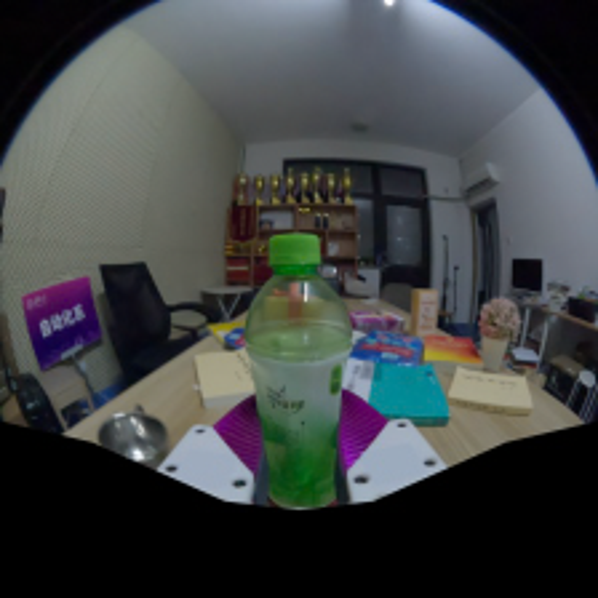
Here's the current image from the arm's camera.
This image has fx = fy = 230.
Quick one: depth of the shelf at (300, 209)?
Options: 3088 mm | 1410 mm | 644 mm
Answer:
3088 mm
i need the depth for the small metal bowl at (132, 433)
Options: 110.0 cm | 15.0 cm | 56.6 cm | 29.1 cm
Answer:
15.0 cm
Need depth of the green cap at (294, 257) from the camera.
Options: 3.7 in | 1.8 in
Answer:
3.7 in
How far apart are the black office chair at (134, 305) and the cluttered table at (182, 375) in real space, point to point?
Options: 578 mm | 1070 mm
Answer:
1070 mm
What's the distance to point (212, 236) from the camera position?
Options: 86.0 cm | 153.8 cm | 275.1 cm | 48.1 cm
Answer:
275.1 cm
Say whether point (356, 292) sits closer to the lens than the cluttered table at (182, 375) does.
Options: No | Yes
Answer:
No
